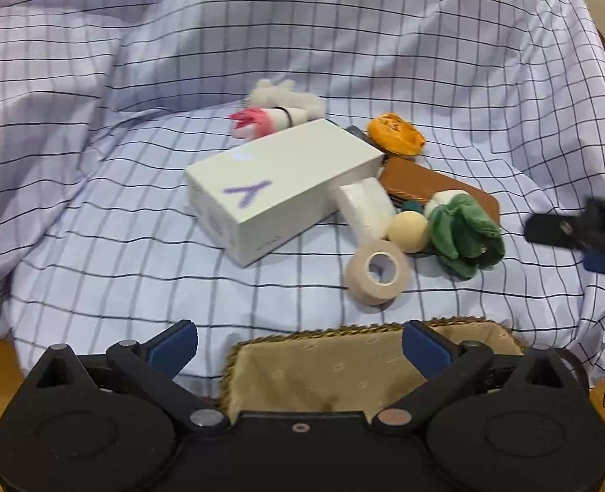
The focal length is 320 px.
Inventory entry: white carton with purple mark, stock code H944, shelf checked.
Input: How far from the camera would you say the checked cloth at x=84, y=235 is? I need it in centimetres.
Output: roughly 25.9 cm
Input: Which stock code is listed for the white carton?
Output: H944
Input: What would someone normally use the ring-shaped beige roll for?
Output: Sticking or sealing things
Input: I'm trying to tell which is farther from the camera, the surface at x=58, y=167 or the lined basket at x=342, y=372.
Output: the surface at x=58, y=167
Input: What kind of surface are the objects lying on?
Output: They are lying on a pale cloth with a dark checked pattern.
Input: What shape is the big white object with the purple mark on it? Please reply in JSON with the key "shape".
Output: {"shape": "rectangular box"}
